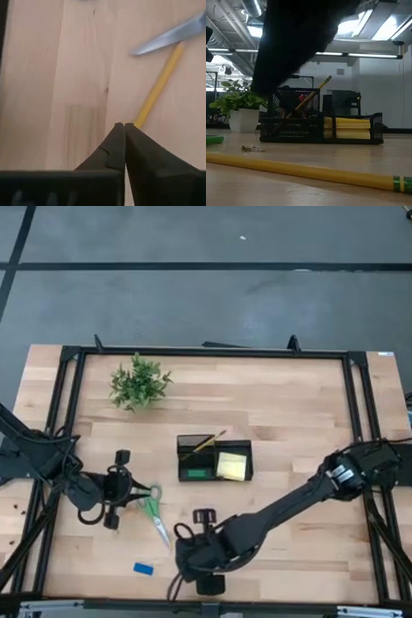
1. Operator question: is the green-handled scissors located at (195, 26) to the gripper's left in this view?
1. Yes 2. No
2
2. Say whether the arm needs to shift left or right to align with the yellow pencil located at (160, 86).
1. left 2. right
2
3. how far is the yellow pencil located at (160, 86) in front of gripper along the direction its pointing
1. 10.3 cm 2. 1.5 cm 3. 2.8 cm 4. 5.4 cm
4
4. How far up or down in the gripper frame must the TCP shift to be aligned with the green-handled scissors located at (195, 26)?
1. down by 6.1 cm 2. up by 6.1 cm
2
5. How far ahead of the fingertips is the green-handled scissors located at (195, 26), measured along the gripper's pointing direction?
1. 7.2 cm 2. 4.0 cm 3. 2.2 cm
1
